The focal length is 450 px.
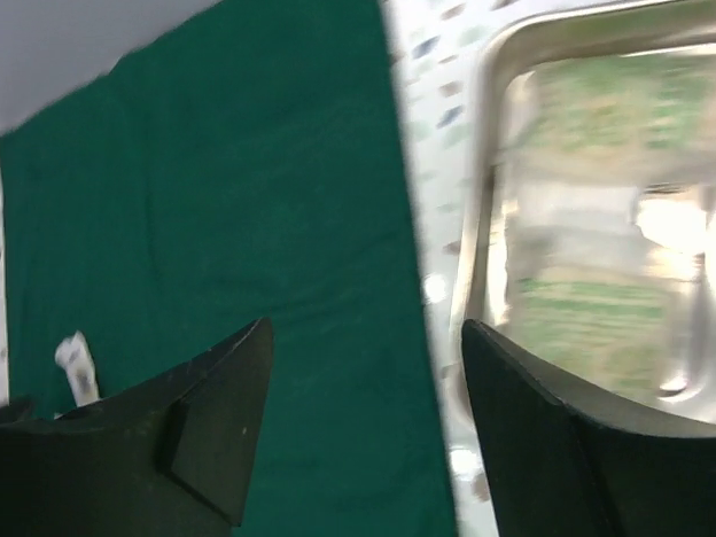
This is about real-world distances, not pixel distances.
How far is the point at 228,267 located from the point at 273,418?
0.138 meters

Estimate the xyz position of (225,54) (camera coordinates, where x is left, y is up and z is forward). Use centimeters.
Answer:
(12.3, 19.8, 42.2)

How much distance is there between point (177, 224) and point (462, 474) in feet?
1.119

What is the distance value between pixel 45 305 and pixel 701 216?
26.00 inches

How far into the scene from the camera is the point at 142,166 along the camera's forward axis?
1.561 ft

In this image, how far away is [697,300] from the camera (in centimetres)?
21.7

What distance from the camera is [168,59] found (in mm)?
462

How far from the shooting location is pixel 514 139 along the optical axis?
11.38 inches

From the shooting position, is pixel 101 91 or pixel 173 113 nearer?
pixel 173 113

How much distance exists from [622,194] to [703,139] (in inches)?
2.02

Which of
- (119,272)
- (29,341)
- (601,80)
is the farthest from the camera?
(29,341)

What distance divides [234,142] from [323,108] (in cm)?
9.7

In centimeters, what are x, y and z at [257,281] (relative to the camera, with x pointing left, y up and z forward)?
(8.7, -1.2, 39.3)

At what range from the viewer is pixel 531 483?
0.085 m

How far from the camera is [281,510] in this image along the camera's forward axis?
368 mm

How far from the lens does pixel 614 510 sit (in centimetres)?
6.0

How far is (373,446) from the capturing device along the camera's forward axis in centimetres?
33.0

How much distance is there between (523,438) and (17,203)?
2.353 ft

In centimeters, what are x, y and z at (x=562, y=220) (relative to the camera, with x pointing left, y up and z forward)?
(-10.9, 2.5, 23.7)

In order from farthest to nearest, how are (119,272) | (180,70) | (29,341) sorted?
(29,341), (119,272), (180,70)

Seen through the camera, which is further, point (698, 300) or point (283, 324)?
point (283, 324)

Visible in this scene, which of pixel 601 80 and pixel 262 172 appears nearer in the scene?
pixel 601 80

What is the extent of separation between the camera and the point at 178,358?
439 millimetres
